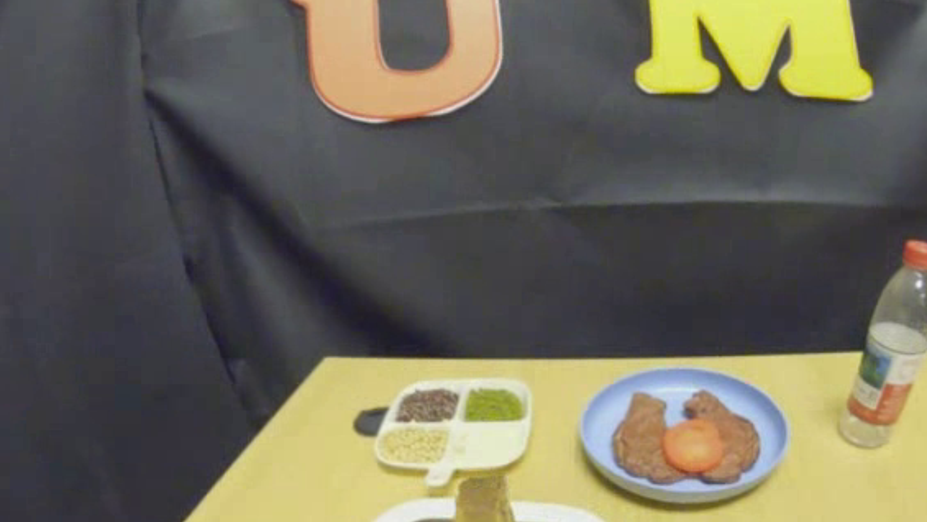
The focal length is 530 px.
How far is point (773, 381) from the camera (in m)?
0.60
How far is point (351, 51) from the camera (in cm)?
64.6
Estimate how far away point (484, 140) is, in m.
0.69
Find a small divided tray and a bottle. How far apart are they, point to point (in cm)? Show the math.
Small divided tray: pixel (427, 444), depth: about 54.2 cm
Bottle: pixel (901, 324), depth: about 37.8 cm
Difference across the image: about 46.5 cm
Depth difference = 54.2 - 37.8 = 16.4 cm
Straight-line distance = sqrt(difference across the image^2 + depth difference^2) = sqrt(46.5^2 + 16.4^2) = 49.3 cm
